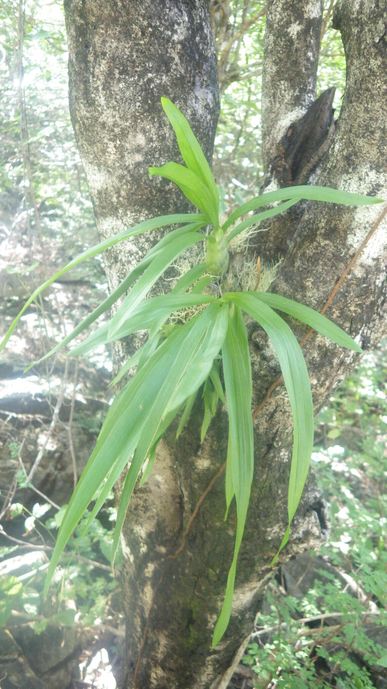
Along whichever side is longest, how long is the green strap-shaped leaf at x=237, y=452? In centimeters, please. No need to be exact. Return JSON. -> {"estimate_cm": 33}
Please tell me whether the dry stick at x=51, y=426 or the green strap-shaped leaf at x=237, y=452 is farther from the camera. Return JSON. -> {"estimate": "dry stick"}
Width of the green strap-shaped leaf at x=237, y=452 greater than 5 cm? Return JSON. -> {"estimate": false}
